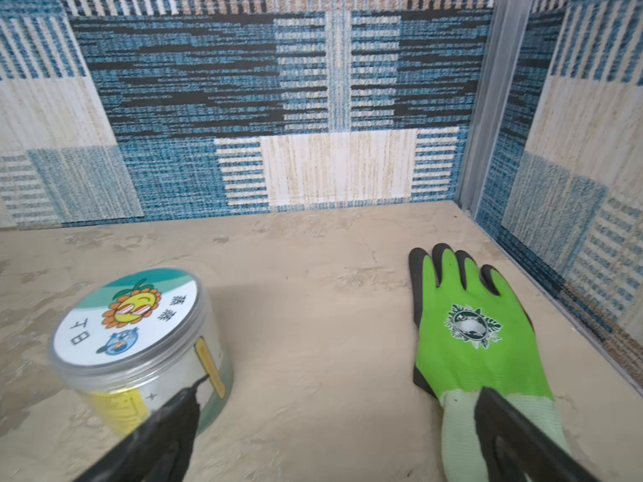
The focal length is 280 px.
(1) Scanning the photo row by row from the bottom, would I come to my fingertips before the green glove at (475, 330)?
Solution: Yes.
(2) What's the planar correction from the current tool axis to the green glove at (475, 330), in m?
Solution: Shift 0.120 m right and 0.082 m down.
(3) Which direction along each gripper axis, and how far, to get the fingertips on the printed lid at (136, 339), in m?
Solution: It's 0.109 m left, 0.025 m down and 0.057 m forward.
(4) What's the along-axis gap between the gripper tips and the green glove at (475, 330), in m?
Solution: 0.124 m along the approach axis.
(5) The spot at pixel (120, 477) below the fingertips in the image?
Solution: Yes.
